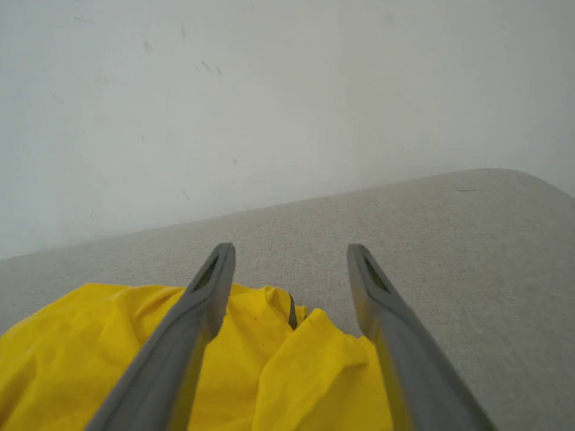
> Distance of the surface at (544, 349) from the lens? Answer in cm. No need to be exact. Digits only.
18
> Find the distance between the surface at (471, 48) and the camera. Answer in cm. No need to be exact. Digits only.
43
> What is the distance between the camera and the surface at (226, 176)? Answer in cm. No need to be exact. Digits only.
57
